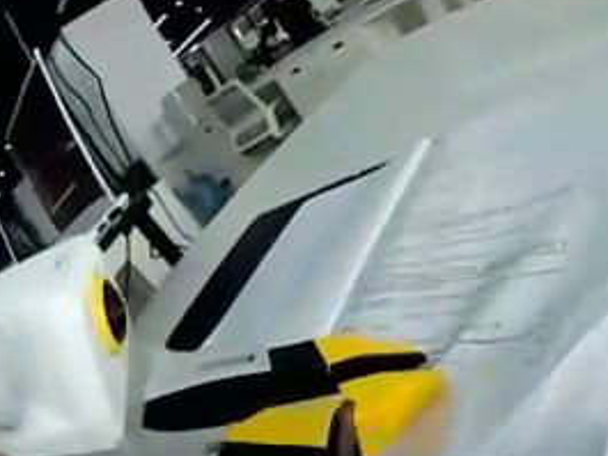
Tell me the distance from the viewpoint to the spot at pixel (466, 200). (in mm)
291 mm.
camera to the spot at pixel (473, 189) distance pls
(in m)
0.298 m.
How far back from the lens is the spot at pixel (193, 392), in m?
0.191 m.
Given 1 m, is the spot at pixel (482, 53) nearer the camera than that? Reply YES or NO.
YES.
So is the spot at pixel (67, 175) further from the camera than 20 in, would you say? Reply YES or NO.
YES.
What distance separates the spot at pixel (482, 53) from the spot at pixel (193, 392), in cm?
56.7 cm.
